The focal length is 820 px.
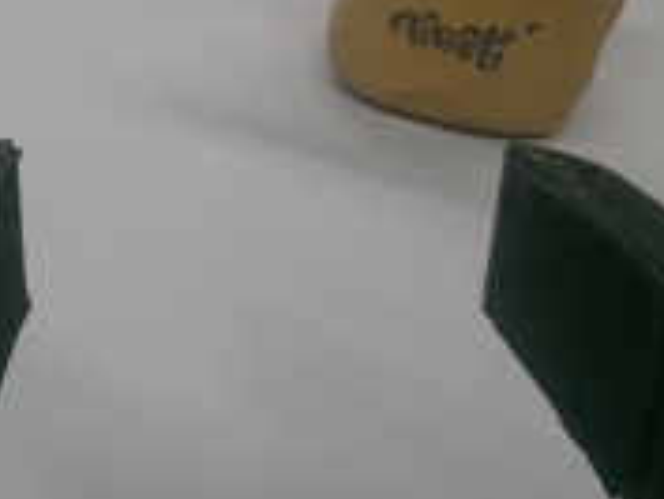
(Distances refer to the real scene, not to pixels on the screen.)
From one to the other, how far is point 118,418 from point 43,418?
16 mm

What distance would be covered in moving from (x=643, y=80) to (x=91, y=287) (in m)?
0.20

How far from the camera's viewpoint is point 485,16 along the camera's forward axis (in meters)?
0.22

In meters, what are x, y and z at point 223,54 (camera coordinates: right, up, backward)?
(-0.038, 0.067, -0.276)

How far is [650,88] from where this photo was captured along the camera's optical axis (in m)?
0.28

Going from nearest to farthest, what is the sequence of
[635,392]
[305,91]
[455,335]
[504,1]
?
1. [635,392]
2. [455,335]
3. [504,1]
4. [305,91]

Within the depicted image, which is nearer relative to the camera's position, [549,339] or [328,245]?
[549,339]

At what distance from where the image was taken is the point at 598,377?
8.9cm

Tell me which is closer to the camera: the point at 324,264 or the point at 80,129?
the point at 324,264

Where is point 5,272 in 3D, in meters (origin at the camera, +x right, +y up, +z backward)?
(-0.037, -0.003, -0.089)

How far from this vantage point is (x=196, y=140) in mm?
241

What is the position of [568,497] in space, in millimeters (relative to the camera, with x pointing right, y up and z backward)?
(44, -47, -173)

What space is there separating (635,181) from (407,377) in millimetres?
101

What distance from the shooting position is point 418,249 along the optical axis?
21.8 centimetres

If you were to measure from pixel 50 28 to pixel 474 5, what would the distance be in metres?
0.15

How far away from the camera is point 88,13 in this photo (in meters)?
0.29

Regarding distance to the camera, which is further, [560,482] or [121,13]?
[121,13]

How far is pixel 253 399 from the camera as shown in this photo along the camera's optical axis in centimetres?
17.9

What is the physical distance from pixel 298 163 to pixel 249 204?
23 mm

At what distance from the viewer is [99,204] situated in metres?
0.22

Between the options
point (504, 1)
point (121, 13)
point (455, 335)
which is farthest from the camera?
point (121, 13)

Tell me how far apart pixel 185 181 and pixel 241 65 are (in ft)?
0.21

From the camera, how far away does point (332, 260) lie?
0.21m
